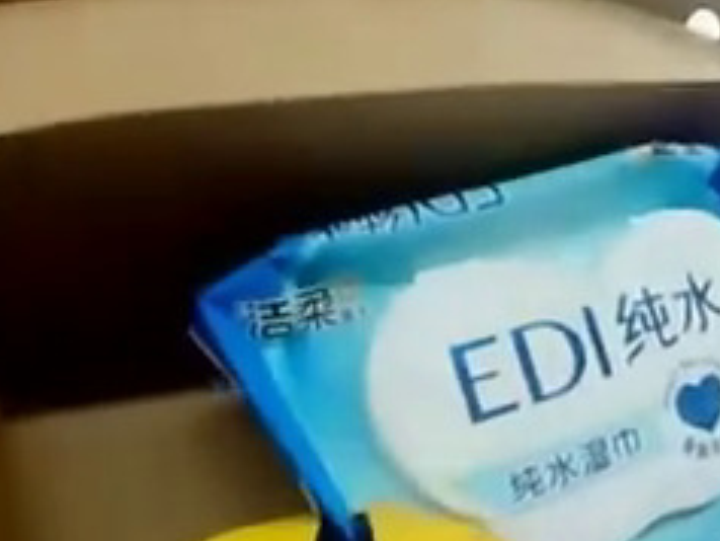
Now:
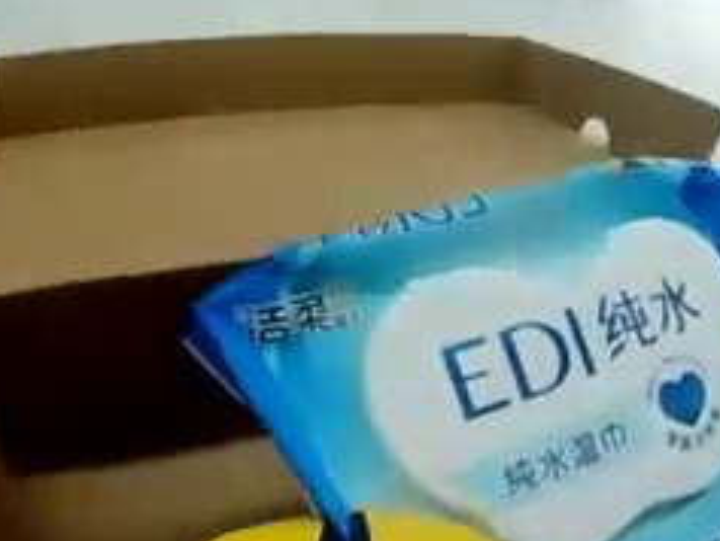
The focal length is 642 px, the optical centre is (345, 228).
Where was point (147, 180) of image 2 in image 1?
[179, 28]
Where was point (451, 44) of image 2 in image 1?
out of view
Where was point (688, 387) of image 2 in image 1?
moved
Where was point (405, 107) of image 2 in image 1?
out of view
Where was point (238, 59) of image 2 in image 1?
out of view
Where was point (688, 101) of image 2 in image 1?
out of view
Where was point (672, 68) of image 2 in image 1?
out of view
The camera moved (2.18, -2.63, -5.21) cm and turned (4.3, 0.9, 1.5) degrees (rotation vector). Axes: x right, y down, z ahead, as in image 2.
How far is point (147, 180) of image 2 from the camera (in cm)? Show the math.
Match in image 1: (179, 28)
Lens distortion: too large to triangulate
Estimated depth ~ 23.6 cm
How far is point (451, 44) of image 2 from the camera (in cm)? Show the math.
Match in image 1: out of view, so can't triangulate
Estimated depth ~ 34.5 cm
